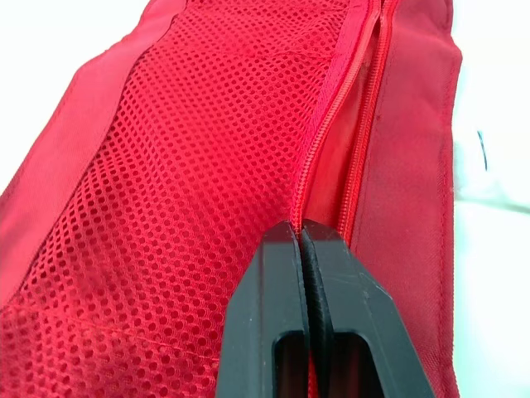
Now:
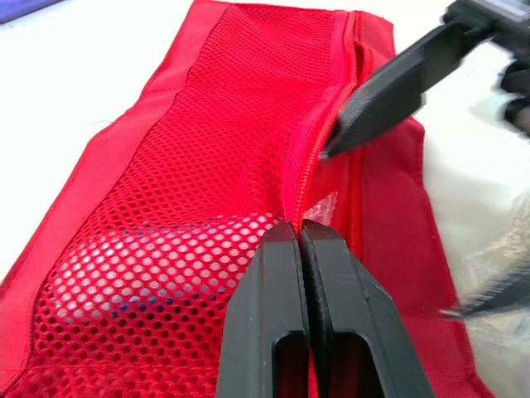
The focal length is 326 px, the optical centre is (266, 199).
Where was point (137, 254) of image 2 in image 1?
moved
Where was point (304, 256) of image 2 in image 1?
on the gripper
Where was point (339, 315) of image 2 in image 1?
on the gripper
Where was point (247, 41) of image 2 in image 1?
out of view
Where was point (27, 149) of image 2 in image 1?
[92, 21]
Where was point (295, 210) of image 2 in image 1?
on the gripper
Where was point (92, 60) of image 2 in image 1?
out of view
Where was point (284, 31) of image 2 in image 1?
out of view
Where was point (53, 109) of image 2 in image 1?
out of view
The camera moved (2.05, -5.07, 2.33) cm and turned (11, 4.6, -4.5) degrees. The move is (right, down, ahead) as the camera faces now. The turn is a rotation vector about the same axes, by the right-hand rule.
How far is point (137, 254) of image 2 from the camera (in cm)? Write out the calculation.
Match in image 1: it moved, so can't triangulate
Depth: about 10.6 cm
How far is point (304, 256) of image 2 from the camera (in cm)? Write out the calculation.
Match in image 1: it moves with the camera, so can't triangulate
Depth: about 7.8 cm
